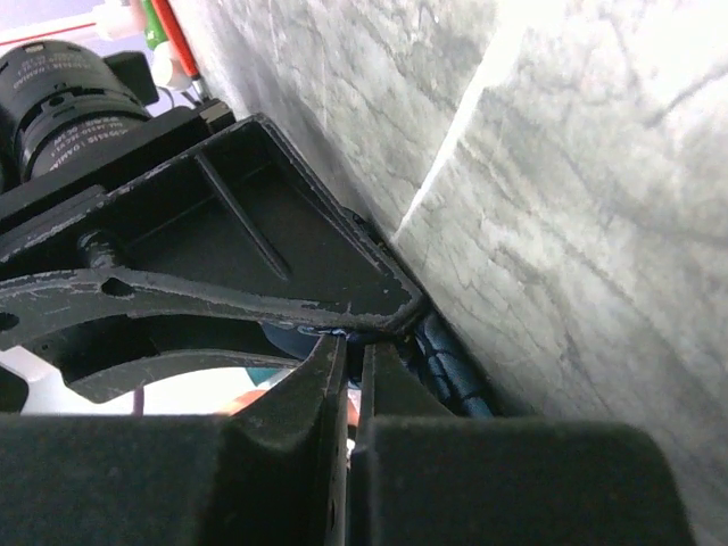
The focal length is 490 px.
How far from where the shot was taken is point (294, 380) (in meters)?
0.097

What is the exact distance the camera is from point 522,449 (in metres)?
0.032

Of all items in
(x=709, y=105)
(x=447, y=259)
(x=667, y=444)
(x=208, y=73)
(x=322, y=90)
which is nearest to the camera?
(x=709, y=105)

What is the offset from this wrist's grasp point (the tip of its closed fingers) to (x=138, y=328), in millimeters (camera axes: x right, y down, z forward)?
(-76, 1, 20)

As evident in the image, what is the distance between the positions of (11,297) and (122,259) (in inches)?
1.11

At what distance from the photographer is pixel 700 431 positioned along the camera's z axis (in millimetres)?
53

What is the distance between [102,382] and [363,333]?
105mm

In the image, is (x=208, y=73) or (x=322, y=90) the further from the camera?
(x=208, y=73)

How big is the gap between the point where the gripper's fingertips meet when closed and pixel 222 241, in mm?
50

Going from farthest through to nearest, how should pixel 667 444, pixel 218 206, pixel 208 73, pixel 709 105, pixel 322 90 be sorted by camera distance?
pixel 208 73, pixel 218 206, pixel 322 90, pixel 667 444, pixel 709 105

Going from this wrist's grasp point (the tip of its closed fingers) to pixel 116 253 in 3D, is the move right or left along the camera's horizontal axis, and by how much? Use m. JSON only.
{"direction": "left", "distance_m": 0.071}

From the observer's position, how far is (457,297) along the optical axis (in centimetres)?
10.8

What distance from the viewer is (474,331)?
107mm

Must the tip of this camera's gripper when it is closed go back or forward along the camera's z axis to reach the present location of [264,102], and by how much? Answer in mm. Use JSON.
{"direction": "forward", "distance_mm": 84}

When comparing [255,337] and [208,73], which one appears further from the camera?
[208,73]

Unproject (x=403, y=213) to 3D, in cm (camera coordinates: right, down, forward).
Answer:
(0.9, -1.4, 11.4)

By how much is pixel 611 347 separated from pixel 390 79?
0.056 m

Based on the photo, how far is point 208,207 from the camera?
0.157 meters

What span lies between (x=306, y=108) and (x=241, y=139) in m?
0.023

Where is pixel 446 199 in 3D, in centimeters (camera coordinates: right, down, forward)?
(1.5, -1.3, 8.8)

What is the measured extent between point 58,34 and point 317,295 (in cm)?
55.3

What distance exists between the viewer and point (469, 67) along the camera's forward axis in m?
0.062

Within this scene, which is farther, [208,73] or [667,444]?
[208,73]

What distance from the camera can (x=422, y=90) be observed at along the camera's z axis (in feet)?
0.251

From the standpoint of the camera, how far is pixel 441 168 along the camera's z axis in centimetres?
8.3

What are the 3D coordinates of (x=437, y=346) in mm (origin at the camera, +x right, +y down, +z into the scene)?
(18, 18, 123)

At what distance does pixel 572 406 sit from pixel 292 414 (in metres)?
0.045
